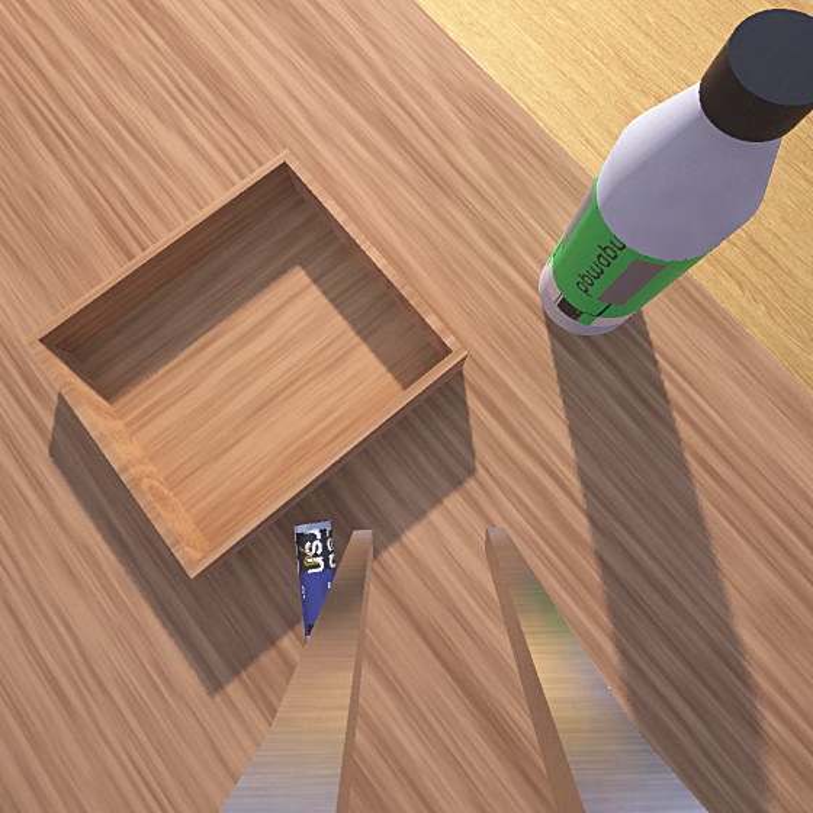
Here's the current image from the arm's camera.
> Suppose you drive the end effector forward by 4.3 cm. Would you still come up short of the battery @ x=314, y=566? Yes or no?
Yes.
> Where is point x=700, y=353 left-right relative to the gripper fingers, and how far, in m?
Right: 0.158 m.
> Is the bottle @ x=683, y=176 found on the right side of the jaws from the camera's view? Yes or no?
Yes.
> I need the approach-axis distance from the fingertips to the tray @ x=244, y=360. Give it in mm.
148 mm.
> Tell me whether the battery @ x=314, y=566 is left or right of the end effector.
Left.
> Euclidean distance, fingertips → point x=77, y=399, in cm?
20.4 cm.
